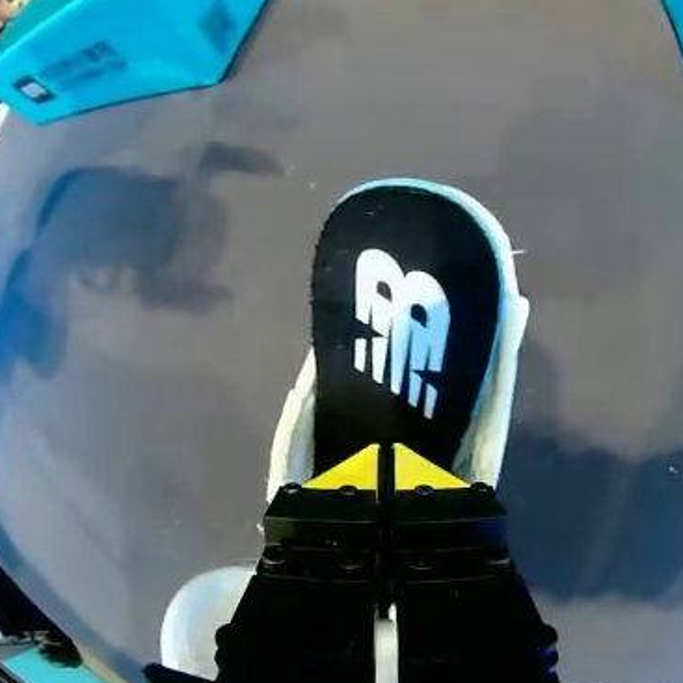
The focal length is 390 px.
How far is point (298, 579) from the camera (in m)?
0.061
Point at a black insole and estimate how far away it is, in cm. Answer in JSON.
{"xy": [408, 250], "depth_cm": 10.4}
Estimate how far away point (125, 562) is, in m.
0.224
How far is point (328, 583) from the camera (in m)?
0.060
